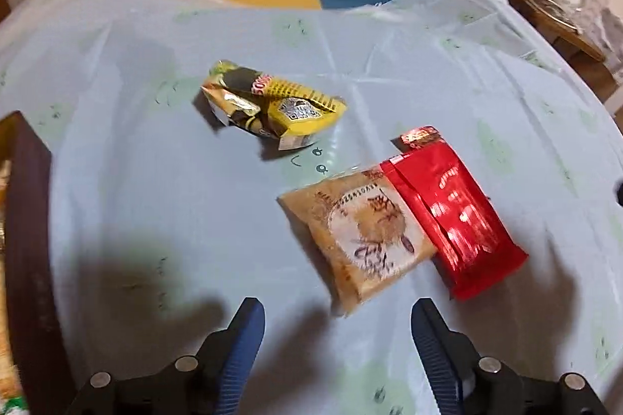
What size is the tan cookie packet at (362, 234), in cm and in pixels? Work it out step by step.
Physical size ≈ 7.6 cm
Edge pixels: (330, 178), (391, 284)
Size in the image = sqrt((391 - 330)^2 + (284 - 178)^2) = 122 px
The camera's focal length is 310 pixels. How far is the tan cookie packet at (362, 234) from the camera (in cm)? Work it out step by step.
Distance from the camera = focal length * physical size / size in the image = 310 * 7.6 / 122 = 19.3 cm
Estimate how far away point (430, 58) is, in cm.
32.1
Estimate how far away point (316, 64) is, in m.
0.264
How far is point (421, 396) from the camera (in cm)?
16.1
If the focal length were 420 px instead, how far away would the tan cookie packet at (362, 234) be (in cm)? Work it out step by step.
Distance from the camera = focal length * physical size / size in the image = 420 * 7.6 / 122 = 26.2 cm
